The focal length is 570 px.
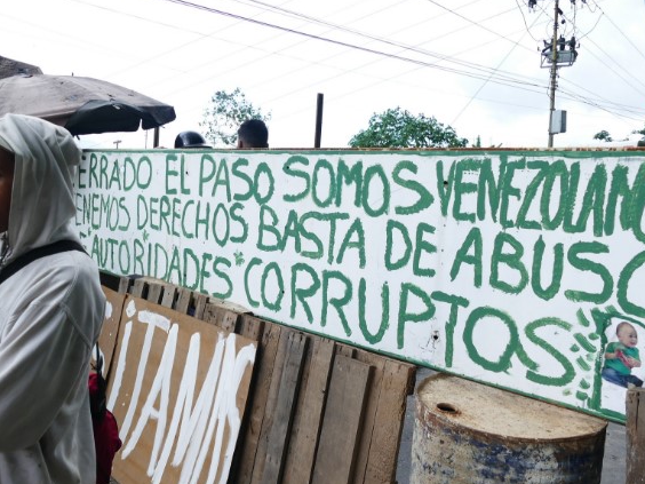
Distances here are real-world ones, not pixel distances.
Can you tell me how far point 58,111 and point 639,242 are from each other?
5.25 m

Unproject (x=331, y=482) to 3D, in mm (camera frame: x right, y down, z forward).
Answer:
(39, 1126, 2716)

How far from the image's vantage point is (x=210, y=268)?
3723mm

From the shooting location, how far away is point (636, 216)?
83.8 inches

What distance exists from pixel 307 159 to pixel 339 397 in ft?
4.13

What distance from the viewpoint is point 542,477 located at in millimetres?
2151

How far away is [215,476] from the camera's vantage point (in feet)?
10.3

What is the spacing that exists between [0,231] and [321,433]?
1.75 m

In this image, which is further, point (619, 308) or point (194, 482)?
point (194, 482)

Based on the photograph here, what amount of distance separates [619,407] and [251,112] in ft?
90.1

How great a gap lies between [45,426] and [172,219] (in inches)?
104

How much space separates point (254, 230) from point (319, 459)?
1338 mm

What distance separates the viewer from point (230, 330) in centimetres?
332

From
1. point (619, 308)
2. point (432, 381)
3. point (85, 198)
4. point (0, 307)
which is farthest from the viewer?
point (85, 198)

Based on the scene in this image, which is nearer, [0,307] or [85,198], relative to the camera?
[0,307]

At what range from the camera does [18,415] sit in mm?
1416

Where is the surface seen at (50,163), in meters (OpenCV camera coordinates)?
(-0.79, -0.23, 1.63)

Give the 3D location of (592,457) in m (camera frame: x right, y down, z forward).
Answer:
(1.01, 0.81, 2.21)

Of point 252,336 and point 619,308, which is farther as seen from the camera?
point 252,336

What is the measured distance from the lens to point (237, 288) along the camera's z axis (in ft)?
11.6

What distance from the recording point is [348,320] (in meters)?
2.93

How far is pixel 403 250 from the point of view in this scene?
2.73 metres

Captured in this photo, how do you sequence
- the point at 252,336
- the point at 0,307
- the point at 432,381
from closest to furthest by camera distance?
the point at 0,307
the point at 432,381
the point at 252,336
